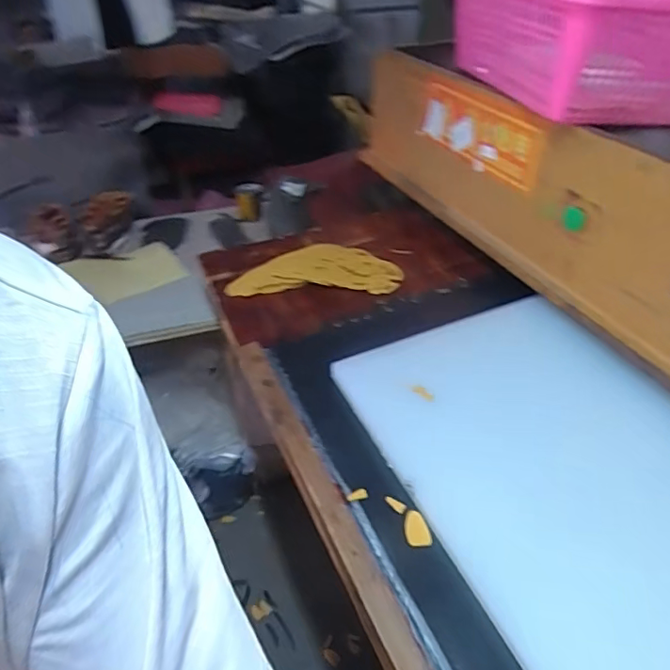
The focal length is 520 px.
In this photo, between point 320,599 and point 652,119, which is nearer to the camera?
point 652,119

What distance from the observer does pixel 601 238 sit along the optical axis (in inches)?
33.07

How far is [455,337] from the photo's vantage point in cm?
92.0

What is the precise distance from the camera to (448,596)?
60.6 centimetres

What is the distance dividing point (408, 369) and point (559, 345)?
0.825 feet

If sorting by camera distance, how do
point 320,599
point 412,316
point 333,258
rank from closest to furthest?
point 412,316
point 333,258
point 320,599

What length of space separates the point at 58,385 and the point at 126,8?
3.870ft

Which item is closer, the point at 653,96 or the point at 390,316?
the point at 653,96

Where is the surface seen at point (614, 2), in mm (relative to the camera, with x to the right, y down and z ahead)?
(360, -429, 675)

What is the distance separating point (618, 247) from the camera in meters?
0.816

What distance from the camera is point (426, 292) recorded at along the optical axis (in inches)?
42.69

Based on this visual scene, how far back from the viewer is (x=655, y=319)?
77.8cm

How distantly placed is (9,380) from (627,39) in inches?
35.68

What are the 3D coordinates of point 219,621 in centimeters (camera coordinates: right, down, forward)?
(-5.2, 12.9, 23.6)

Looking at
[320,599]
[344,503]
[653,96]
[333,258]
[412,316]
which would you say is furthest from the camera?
[320,599]

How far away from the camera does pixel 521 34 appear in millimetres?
861

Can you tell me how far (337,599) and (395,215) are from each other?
3.465 feet

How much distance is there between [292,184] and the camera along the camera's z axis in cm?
139.9

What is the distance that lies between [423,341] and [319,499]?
35.1 cm

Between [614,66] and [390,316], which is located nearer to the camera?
[614,66]

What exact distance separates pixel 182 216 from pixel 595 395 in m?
1.276

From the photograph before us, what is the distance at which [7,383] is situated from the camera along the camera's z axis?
180 millimetres

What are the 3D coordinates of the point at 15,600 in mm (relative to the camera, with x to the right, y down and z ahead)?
(-113, 94, 185)
